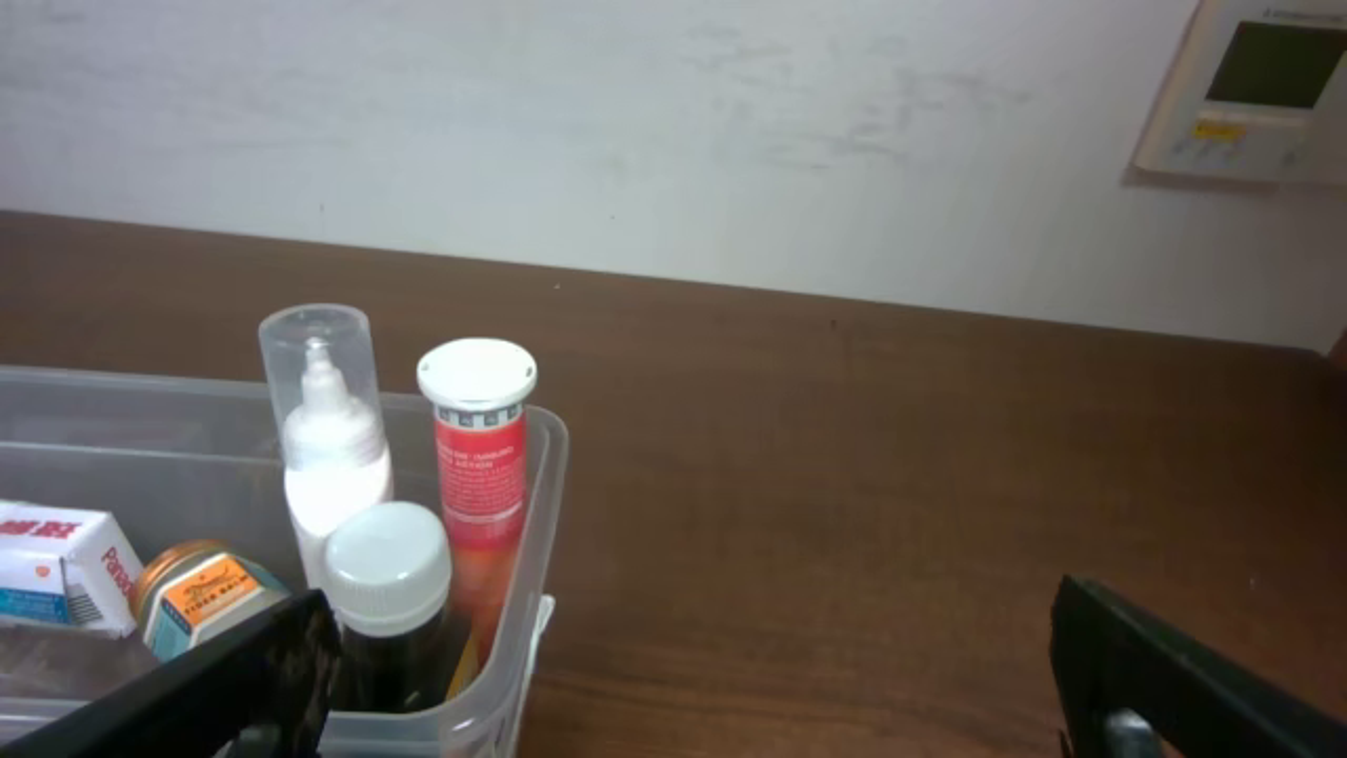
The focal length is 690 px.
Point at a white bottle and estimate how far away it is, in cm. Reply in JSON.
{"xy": [339, 470], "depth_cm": 20.5}
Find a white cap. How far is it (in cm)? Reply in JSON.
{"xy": [386, 556], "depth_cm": 17.1}
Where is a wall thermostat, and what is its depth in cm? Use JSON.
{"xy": [1251, 108], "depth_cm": 52.3}
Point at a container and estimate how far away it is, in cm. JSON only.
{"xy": [152, 449], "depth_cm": 25.9}
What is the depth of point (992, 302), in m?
0.63
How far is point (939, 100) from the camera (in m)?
0.55
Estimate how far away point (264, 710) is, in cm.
7.3
